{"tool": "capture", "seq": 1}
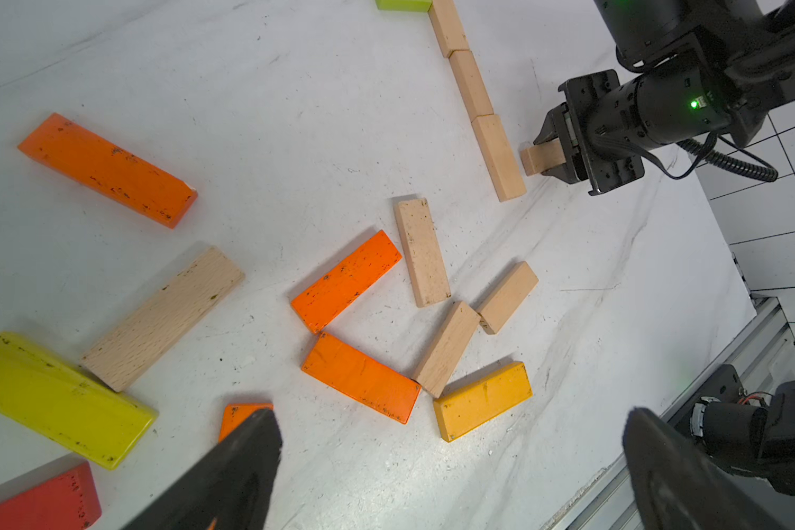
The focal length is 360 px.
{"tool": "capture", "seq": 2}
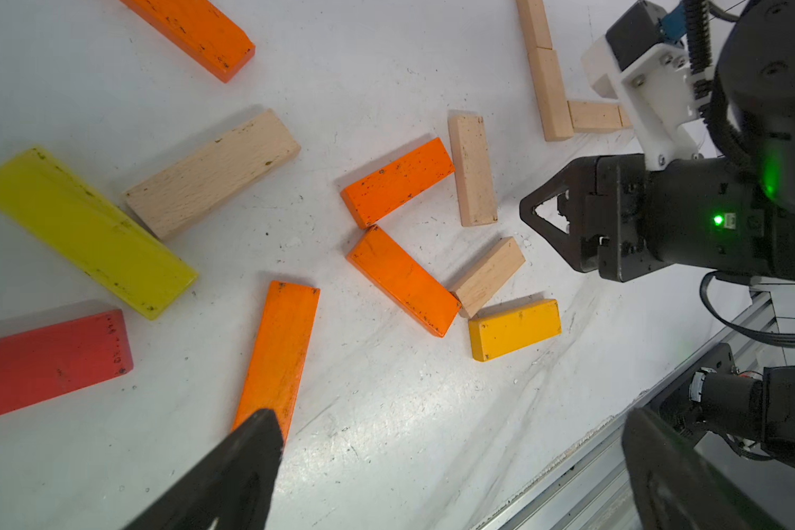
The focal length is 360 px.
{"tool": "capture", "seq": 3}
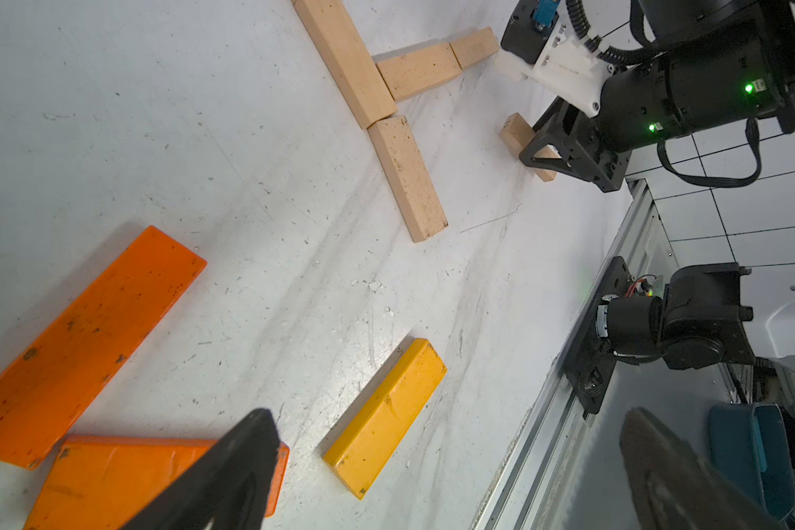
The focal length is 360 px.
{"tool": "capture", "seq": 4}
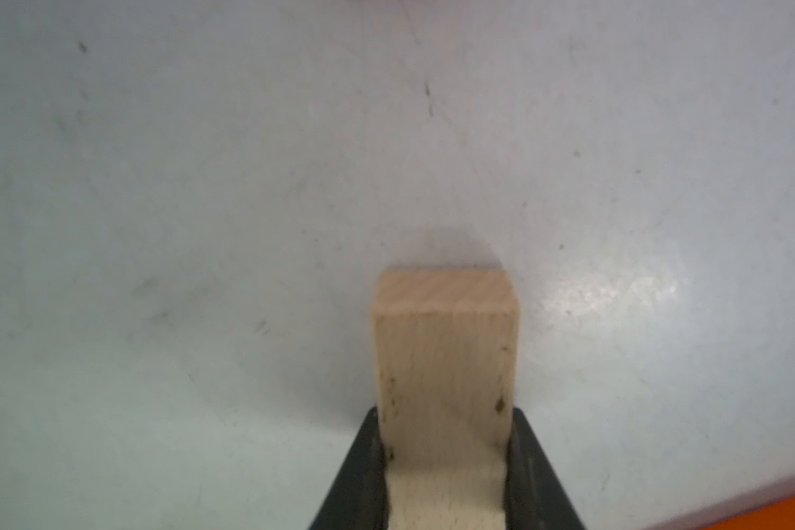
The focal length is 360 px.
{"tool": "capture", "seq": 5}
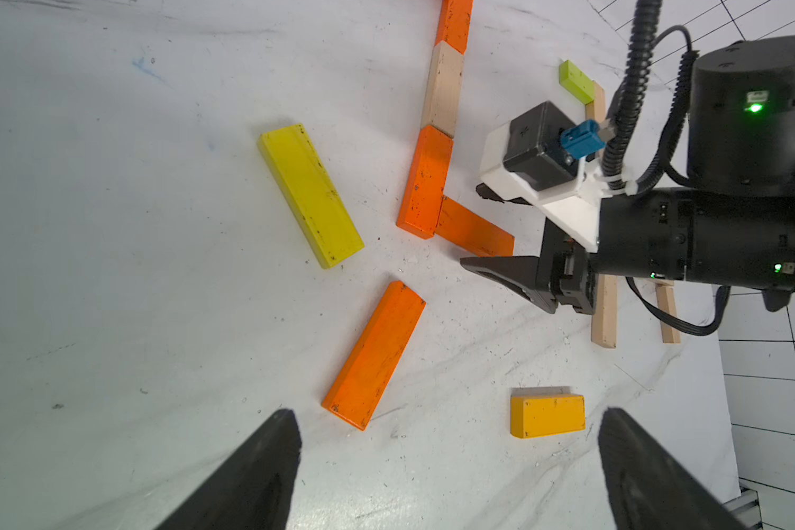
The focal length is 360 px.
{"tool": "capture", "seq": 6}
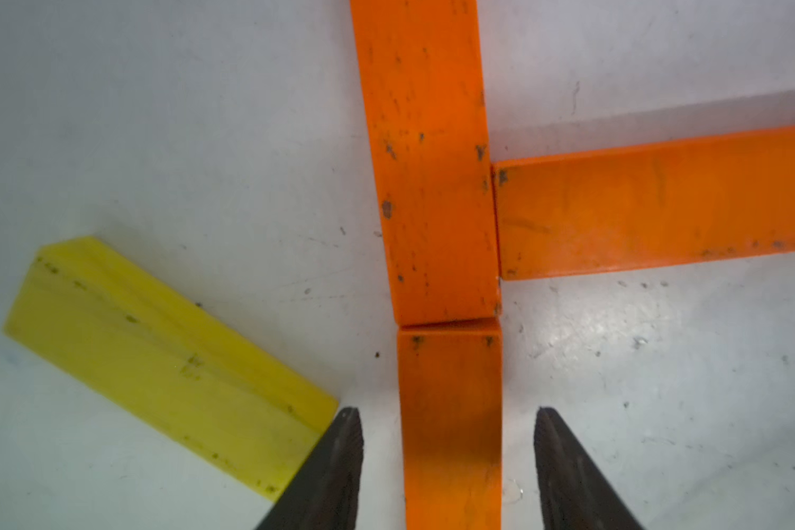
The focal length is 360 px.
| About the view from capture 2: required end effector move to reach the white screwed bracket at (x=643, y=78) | right by 12 cm, up by 6 cm, forward by 16 cm |
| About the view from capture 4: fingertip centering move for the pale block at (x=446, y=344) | right by 0 cm, up by 4 cm |
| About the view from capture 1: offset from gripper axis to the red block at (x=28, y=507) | left by 21 cm, down by 12 cm |
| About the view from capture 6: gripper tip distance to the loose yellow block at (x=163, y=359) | 7 cm |
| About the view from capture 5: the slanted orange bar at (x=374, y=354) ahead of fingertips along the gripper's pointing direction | 11 cm |
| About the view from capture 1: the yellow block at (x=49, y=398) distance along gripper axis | 7 cm |
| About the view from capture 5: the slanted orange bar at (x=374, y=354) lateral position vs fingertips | left by 4 cm |
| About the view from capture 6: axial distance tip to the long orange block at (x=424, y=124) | 2 cm |
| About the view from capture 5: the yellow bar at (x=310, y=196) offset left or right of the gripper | left by 8 cm |
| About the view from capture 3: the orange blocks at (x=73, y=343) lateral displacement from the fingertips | left by 15 cm |
